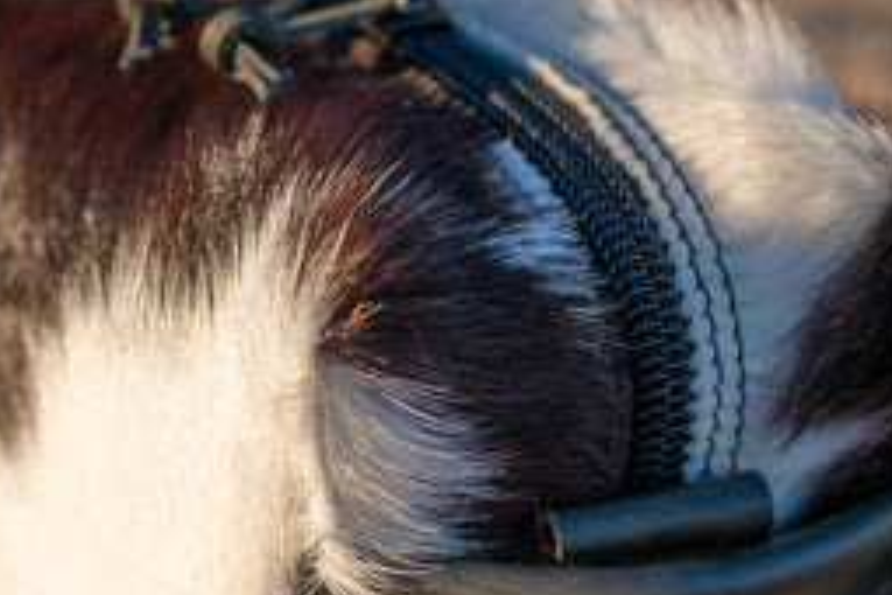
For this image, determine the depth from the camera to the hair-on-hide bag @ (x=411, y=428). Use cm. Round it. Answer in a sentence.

The distance from the camera to the hair-on-hide bag @ (x=411, y=428) comes out to 45 cm.

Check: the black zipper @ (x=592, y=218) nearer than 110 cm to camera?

yes

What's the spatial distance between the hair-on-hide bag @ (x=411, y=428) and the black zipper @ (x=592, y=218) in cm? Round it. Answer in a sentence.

Going straight from the hair-on-hide bag @ (x=411, y=428) to the black zipper @ (x=592, y=218) covers 5 cm.

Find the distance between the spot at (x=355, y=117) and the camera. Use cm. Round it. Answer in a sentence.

The spot at (x=355, y=117) sits 49 cm from the camera.

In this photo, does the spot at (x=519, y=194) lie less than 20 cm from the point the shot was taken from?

no

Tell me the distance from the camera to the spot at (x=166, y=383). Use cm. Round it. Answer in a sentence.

Measured from the camera, the spot at (x=166, y=383) is 47 cm away.

